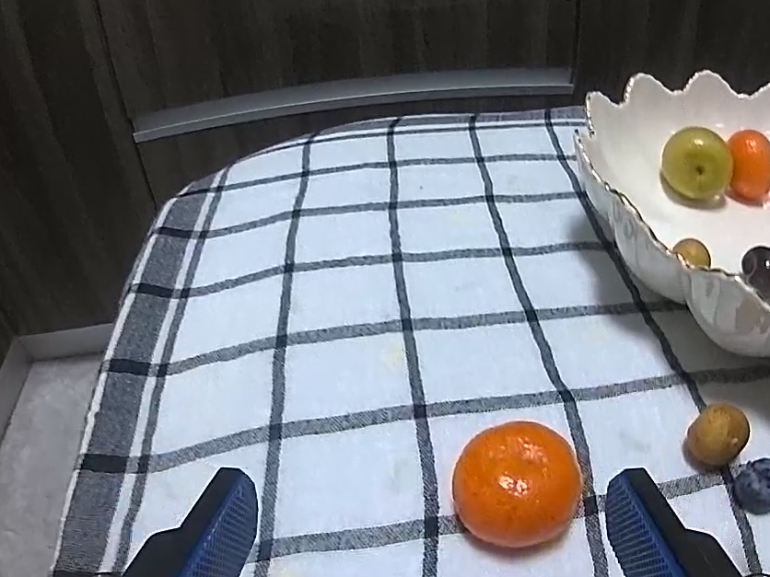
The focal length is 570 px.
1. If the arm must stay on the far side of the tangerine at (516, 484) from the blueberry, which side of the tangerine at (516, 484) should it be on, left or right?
left
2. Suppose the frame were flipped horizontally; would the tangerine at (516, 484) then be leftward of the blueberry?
no
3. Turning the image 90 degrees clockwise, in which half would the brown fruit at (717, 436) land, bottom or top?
bottom
